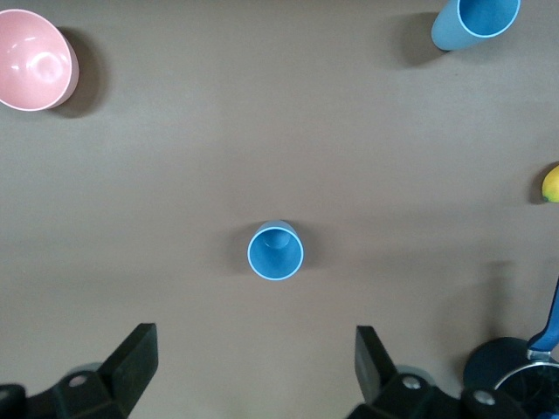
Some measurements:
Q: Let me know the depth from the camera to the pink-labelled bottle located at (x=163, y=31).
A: No pink-labelled bottle in view, so I can't say.
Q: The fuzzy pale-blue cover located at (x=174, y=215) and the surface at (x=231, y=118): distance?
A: I can't spot any fuzzy pale-blue cover.
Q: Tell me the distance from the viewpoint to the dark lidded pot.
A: around 53.4 centimeters
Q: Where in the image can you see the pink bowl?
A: (x=34, y=59)
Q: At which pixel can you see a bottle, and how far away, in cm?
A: I can't find the bottle in this picture.
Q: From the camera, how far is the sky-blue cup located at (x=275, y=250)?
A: around 58.1 centimeters
